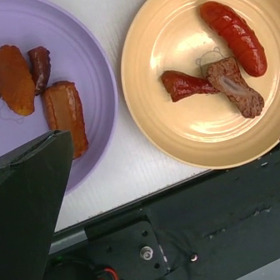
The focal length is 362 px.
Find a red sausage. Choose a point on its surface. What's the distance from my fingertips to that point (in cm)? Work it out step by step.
Where the fingertips would meet: pixel (175, 139), depth: about 14.9 cm
Red sausage: pixel (232, 37), depth: about 36.2 cm
Forward = object depth - fingertip depth = 36.2 - 14.9 = 21.3 cm
Right of the fingertips: about 5.4 cm
Down from the fingertips: about -7.5 cm
Total distance = sqrt(forward^2 + right^2 + down^2) = sqrt(21.3^2 + 5.4^2 + (-7.5)^2) = 23.2 cm
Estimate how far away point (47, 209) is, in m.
0.123
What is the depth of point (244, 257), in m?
0.418
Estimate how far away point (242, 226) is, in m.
0.414
